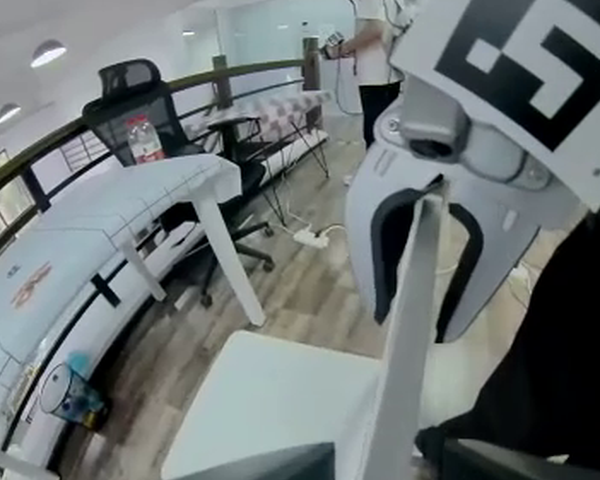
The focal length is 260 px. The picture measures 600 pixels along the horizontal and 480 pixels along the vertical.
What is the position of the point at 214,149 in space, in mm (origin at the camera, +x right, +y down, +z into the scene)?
(-468, -495, 1482)

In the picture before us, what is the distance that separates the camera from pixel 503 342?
31.63 inches

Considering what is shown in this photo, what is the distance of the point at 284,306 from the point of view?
124.3 cm

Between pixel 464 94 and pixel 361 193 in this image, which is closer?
pixel 464 94

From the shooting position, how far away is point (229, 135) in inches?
57.90

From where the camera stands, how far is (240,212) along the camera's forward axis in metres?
2.145

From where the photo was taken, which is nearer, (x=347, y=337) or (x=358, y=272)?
(x=358, y=272)

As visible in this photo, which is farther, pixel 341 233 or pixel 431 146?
pixel 341 233

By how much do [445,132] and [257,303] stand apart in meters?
1.112

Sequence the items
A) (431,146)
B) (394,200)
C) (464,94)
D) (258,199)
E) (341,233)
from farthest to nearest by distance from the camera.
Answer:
(258,199) → (341,233) → (394,200) → (431,146) → (464,94)

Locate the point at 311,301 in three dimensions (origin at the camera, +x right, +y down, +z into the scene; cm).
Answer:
(5.1, 29.1, 123.1)

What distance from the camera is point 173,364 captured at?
1104 mm

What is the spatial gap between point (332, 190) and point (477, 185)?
213.4 centimetres

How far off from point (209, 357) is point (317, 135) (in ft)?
9.450

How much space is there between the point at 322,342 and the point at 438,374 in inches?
19.74

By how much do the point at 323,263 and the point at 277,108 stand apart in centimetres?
89.0

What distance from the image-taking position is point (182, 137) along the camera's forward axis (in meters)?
1.375

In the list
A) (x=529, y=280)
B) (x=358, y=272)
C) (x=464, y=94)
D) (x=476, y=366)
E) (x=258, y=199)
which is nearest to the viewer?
(x=464, y=94)

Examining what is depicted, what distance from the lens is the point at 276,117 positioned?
4.676 feet

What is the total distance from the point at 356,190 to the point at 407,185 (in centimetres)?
2.8

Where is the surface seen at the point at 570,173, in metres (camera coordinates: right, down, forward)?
(0.074, -0.026, 0.051)

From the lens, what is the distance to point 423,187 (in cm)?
11.8

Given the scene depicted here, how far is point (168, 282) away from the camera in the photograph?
5.229 feet
